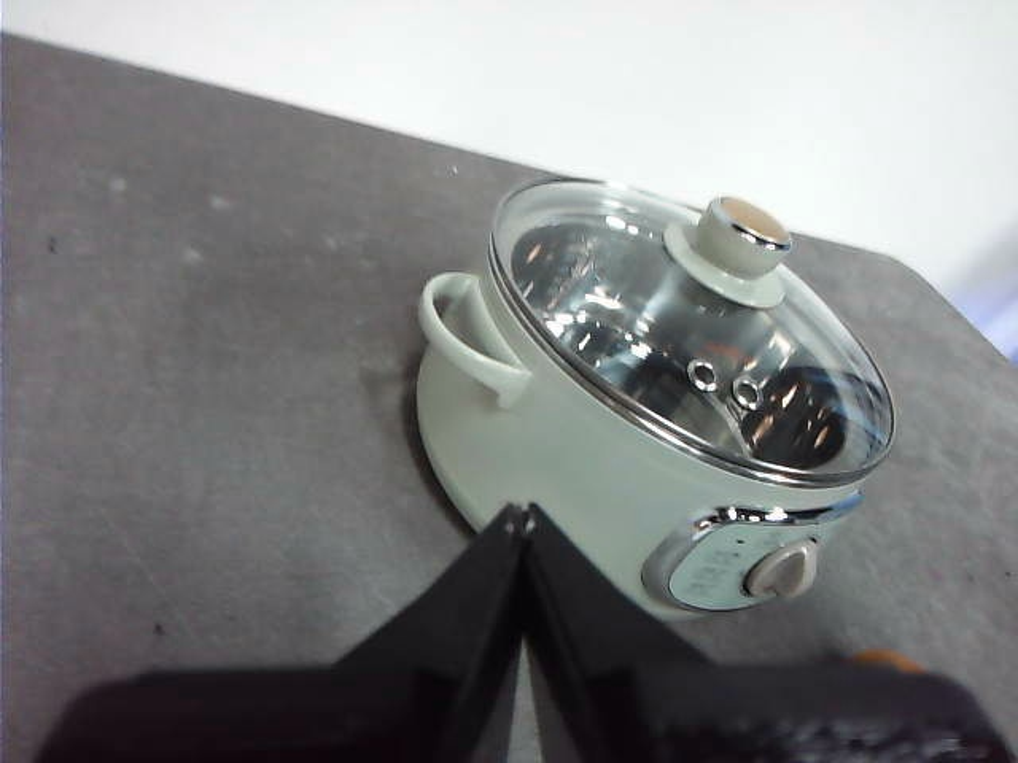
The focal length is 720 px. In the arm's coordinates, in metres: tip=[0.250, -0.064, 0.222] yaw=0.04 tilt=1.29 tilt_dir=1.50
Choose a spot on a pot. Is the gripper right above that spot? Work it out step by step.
Pot: pixel (702, 480)
Where the gripper would land: below the image
Offset right in the image ≈ 0.114 m
Offset up in the image ≈ 0.136 m
Image right, in the arm's axes = (cos(yaw), sin(yaw)) = (cos(0.04), sin(0.04)) = (0.999, 0.040)
Image up, in the arm's axes = (-sin(yaw), cos(yaw)) = (-0.040, 0.999)
Move = offset right · image right + offset up · image up = 0.114 · (0.999, 0.040) + 0.136 · (-0.040, 0.999) = (0.108, 0.140) m
Target = tip + move = (0.250, -0.064) + (0.108, 0.140) = (0.358, 0.076) m
Distance to move = √(0.108² + 0.140²) = 0.177 m
Lined up (within 0.02 m)? 0.177 ≥ 0.02, so no
